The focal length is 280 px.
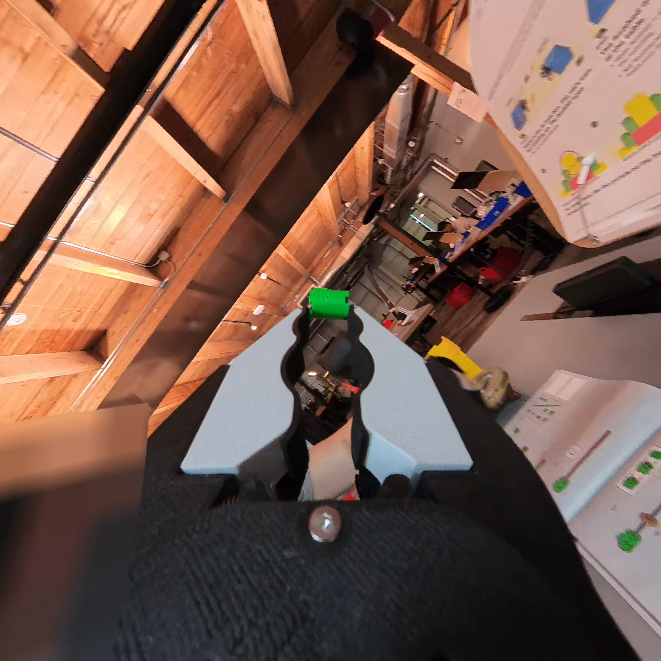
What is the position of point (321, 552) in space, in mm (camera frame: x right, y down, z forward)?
(-1, 37, 47)

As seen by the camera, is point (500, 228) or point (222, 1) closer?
point (222, 1)

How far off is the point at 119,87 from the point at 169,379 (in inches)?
106.82

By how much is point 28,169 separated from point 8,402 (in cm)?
250.9

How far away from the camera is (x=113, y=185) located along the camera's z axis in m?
2.361

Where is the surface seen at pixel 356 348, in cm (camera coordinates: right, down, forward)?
(1.0, 0.7, 10.3)

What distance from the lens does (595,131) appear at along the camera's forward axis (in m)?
0.286

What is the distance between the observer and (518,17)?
296 mm

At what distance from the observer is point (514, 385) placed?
0.531m

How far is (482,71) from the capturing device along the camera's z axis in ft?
1.237

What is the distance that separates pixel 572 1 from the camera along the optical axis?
0.805 ft

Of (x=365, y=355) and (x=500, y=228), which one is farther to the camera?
(x=500, y=228)

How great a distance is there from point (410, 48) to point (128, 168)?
3.071 metres

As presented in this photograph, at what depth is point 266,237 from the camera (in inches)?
123.52

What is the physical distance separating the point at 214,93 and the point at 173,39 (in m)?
0.961

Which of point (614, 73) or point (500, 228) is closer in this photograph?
point (614, 73)

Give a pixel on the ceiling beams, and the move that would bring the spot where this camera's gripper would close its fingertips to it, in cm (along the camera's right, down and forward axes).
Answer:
[143, 143], offset (-157.4, -156.3, 218.2)

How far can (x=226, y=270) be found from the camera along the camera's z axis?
10.504 feet
